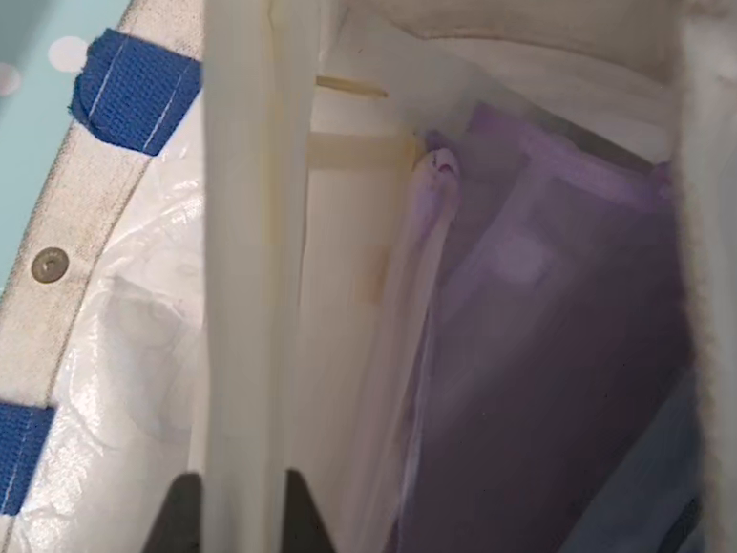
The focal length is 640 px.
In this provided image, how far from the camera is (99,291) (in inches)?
9.41

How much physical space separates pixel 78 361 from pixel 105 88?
106mm

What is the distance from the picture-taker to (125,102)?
7.77 inches

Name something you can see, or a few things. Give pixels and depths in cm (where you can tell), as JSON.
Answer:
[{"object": "cream pencil pouch", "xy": [256, 0]}, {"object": "canvas bag", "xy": [27, 317], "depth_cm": 22.9}]

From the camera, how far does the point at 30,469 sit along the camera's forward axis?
242mm

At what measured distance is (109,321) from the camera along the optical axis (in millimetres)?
245

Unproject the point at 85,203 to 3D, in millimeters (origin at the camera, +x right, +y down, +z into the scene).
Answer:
(-103, -24, 218)

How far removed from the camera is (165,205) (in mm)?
229

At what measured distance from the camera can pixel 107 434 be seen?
0.835ft

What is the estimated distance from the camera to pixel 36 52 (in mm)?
286

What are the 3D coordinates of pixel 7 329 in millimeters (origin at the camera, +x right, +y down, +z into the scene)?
(-136, 19, 227)

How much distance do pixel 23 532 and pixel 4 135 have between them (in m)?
0.187

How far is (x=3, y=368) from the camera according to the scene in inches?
9.13

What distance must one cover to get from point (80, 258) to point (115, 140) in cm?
5.0

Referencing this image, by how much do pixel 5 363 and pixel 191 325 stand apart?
7.5 cm
